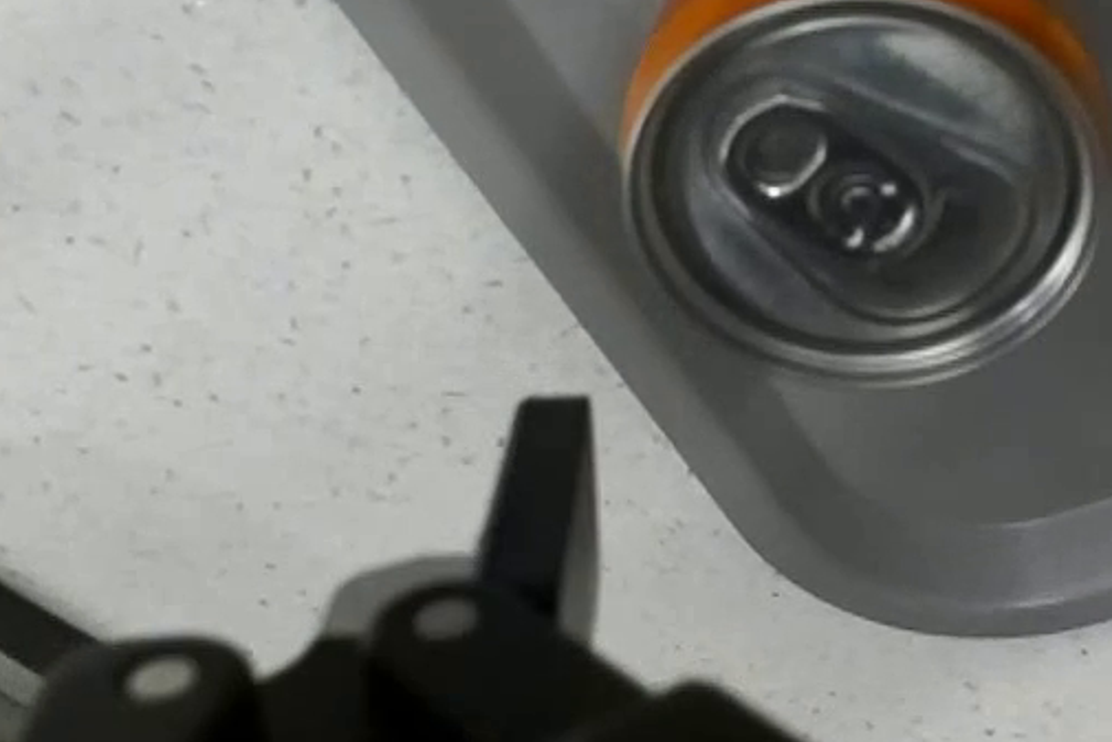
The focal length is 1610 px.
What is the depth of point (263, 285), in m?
0.34
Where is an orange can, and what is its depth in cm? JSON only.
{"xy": [862, 104], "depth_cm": 17.1}
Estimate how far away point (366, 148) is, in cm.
31.2
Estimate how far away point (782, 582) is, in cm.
37.6
